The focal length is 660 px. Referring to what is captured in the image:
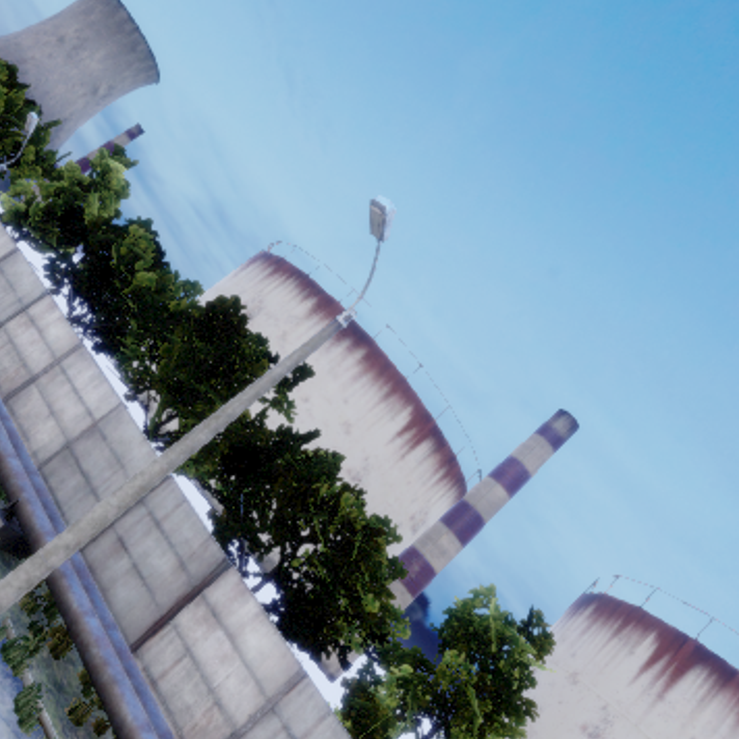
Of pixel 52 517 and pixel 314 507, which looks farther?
pixel 314 507

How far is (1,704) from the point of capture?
11197mm

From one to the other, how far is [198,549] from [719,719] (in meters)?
70.2

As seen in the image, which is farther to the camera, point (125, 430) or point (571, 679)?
point (571, 679)

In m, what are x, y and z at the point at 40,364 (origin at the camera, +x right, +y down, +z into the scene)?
(-10.49, -0.25, 20.26)

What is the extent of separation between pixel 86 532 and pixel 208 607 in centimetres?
501

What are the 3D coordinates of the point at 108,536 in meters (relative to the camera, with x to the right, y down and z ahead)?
(-6.77, 4.13, 17.32)

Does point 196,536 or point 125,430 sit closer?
point 196,536

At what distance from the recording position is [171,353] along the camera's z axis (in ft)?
69.9

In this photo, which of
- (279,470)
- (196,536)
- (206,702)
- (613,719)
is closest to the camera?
(206,702)

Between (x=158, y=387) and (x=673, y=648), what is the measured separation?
72558mm

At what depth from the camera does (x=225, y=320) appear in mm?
20844

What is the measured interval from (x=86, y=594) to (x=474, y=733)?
359 inches

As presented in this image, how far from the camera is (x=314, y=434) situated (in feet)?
75.9

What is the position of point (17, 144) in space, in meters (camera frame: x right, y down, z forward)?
(-18.99, -12.13, 32.37)

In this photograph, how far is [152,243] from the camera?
2693cm

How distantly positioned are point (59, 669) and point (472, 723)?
934cm

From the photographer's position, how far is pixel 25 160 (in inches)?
1316

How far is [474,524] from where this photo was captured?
77282 millimetres

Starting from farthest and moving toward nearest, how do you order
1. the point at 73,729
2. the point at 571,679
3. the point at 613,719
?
the point at 571,679 > the point at 613,719 > the point at 73,729

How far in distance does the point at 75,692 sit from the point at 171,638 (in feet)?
7.91

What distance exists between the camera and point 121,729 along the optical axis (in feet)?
41.1

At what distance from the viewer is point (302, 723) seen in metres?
15.1
